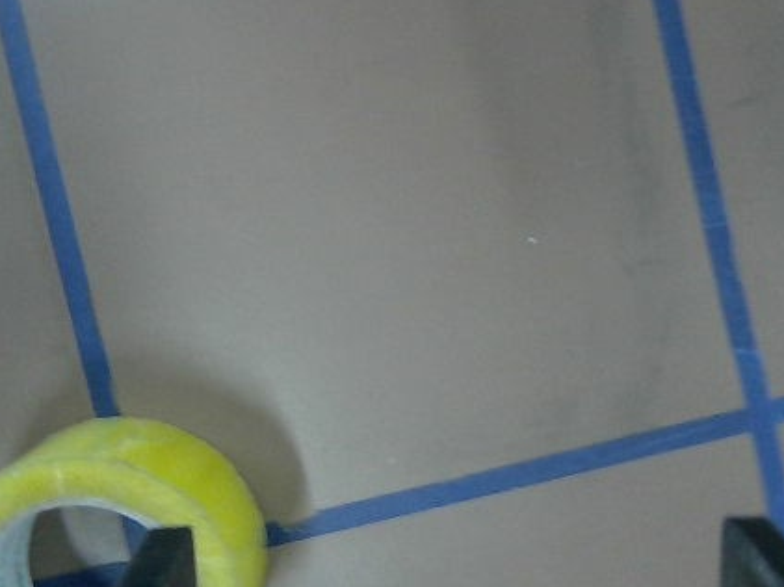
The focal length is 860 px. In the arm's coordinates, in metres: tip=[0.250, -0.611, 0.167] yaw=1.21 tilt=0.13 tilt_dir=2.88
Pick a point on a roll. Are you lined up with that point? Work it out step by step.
Roll: pixel (97, 554)
Spot straight below the gripper: (428, 388)
Gap right in the picture: about -0.132 m
Gap up in the picture: about -0.063 m
Picture right, in the arm's axes = (cos(yaw), sin(yaw)) = (cos(1.21), sin(1.21)) = (0.353, 0.936)
Picture up, in the arm's axes = (-sin(yaw), cos(yaw)) = (-0.936, 0.353)
Move = gap right * picture right + gap up * picture up = -0.132 * (0.353, 0.936) + (-0.063) * (-0.936, 0.353) = (0.012, -0.146) m
Target = tip + move = (0.250, -0.611) + (0.012, -0.146) = (0.262, -0.757) m
Length of the move = sqrt(0.012^2 + (-0.146)^2) = 0.146 m
Lined up (within 0.02 m)? 0.146 >= 0.02, so no
